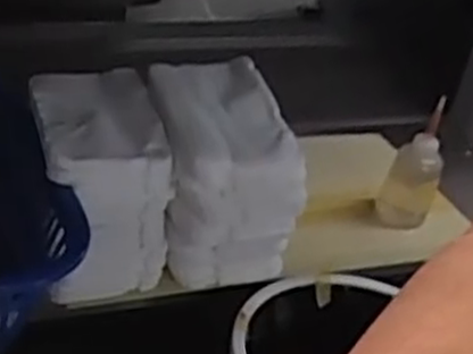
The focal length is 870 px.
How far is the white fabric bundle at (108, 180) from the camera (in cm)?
99.1
